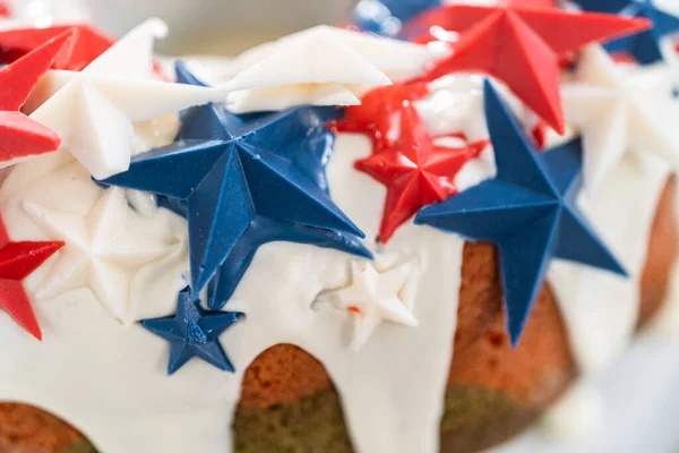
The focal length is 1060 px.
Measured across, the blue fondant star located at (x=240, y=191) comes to 47 millimeters.
